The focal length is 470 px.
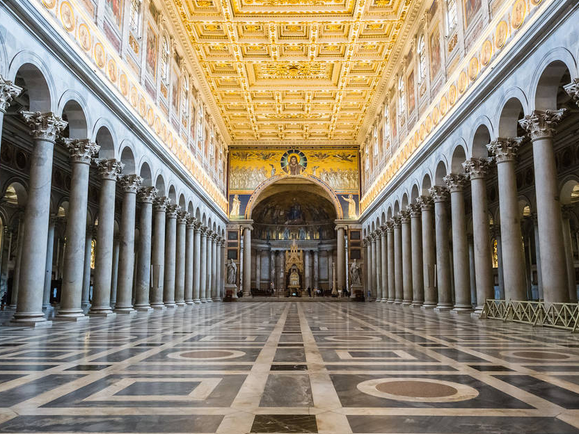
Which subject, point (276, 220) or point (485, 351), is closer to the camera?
point (485, 351)

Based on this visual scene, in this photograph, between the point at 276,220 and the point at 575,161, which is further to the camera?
the point at 276,220

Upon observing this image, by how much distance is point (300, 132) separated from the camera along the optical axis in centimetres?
4361

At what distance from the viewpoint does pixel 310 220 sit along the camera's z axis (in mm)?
58012

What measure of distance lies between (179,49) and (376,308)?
1858 centimetres

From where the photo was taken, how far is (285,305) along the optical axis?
29.9 meters

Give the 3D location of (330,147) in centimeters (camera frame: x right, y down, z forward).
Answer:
(408, -680, 4627)

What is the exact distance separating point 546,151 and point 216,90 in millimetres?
25957

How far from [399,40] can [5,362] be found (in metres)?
27.0

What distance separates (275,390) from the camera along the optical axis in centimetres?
442

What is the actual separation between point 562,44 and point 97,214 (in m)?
25.7

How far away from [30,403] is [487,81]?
1578cm

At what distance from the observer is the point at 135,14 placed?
68.1 ft

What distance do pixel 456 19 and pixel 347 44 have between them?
33.1ft

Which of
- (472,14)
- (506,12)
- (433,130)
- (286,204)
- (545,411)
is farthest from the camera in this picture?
(286,204)

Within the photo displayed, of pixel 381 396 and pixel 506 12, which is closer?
pixel 381 396

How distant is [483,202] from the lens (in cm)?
1743

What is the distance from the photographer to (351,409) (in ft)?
12.2

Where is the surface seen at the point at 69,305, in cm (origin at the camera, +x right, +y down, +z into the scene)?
(-675, 273, 1449)

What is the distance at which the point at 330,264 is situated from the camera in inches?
2251

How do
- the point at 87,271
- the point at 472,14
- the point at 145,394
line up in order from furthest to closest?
the point at 87,271 → the point at 472,14 → the point at 145,394

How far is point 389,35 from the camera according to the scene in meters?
27.8

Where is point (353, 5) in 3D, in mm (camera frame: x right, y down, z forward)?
(3373, -11052, 24675)
